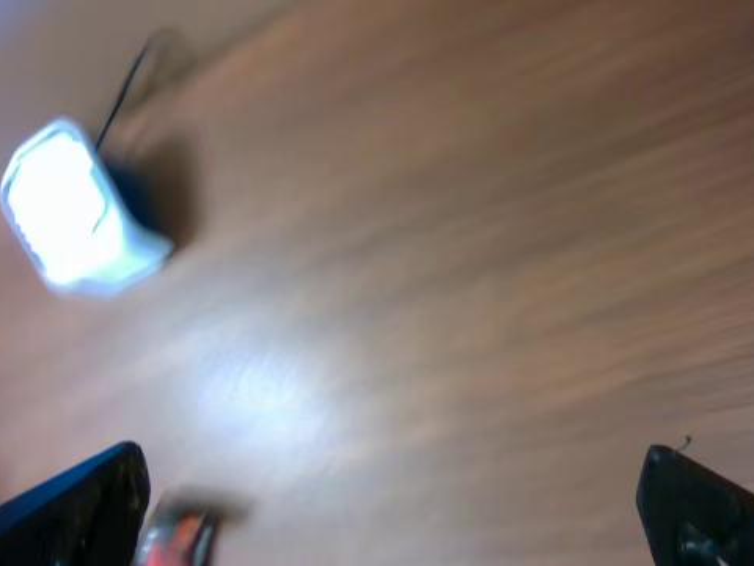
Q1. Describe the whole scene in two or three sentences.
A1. A blurry view looks onto a brown surface with a wood-like grain. A brightly glowing white object with a dark cord behind it is at the upper left, and its light reflects off the surface. Dark gripper fingers show at the bottom corners, with a small red and dark object near the left one.

Q2. How wide is the object near (74,205), so I know how far to open the claw?
A2. roughly 112 mm

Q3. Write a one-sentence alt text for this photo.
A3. Blurry gripper view of a glowing white light and a small red and dark object on a brown wood-grain surface.

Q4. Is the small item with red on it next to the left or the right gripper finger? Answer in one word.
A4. Left

